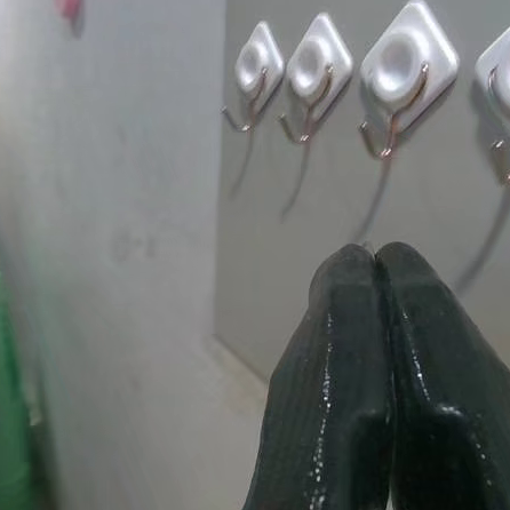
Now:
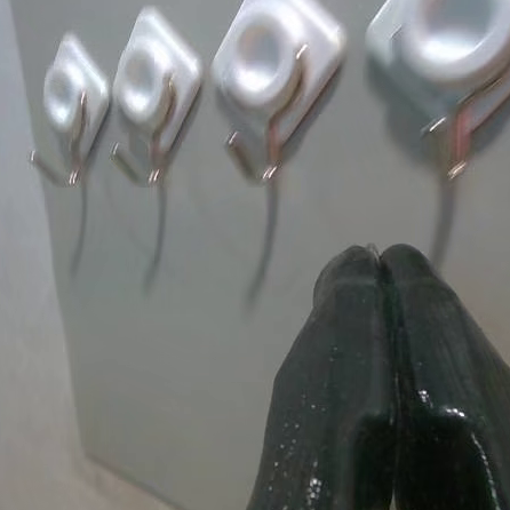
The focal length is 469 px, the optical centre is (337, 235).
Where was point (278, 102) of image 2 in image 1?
[402, 102]
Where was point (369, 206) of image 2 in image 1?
[452, 191]
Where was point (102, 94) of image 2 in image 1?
[278, 69]
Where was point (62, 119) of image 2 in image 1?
[247, 82]
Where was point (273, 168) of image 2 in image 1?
[389, 150]
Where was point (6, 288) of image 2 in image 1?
[181, 200]
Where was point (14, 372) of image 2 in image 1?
[174, 263]
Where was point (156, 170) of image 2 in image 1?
[306, 134]
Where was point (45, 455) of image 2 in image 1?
[185, 329]
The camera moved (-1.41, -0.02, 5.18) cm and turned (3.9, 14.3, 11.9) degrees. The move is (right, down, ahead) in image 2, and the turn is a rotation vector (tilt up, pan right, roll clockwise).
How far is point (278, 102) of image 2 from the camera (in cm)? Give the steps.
Same point in image 1: (402, 102)
Lens distortion: small
Without the rotation = (402, 102) rotated by (-3.9, -14.3, -11.9) degrees = (260, 137)
Disparity in y = 137 - 102 = 35 px
Pixels from centre = 137 - 235 = -98 px
Depth = (focal length * move down - pixels from centre * move ahead) / disparity = (469 * (-0.02) - (-98) * 5.18) / 35 = (-9.38 - (-507.64)) / 35 = 498.26 / 35 = 14.2 cm
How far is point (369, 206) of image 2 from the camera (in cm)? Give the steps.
Same point in image 1: (452, 191)
Lens distortion: small
Without the rotation = (452, 191) rotated by (-3.9, -14.3, -11.9) degrees = (325, 214)
Disparity in x = 325 - 369 = -44 px
Pixels from centre = 325 - 337 = -12 px
Depth = (focal length * move right - pixels from centre * move ahead) / disparity = (469 * (-1.41) - (-12) * 5.18) / (-44) = (-661.29 - (-62.16)) / (-44) = -599.13 / (-44) = 13.6 cm
